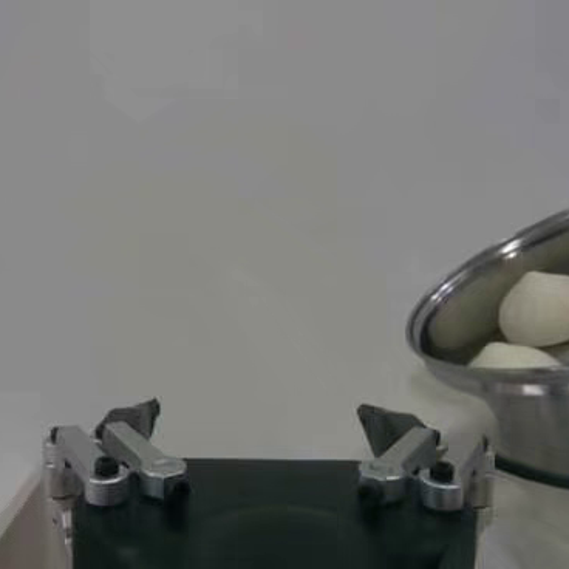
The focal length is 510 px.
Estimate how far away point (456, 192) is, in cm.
64.3
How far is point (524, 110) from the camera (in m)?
0.630
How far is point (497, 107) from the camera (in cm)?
63.0
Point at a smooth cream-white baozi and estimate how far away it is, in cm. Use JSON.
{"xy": [552, 305], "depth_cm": 41.2}
